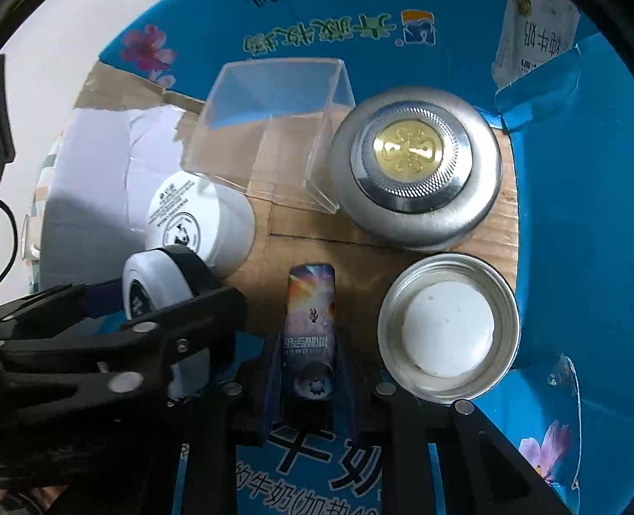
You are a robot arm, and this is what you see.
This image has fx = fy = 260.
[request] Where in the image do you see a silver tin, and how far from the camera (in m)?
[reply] column 414, row 167, 0.072m
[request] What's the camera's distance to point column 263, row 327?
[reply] about 0.145m
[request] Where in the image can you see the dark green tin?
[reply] no dark green tin visible
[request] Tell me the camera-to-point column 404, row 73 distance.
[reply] about 0.106m
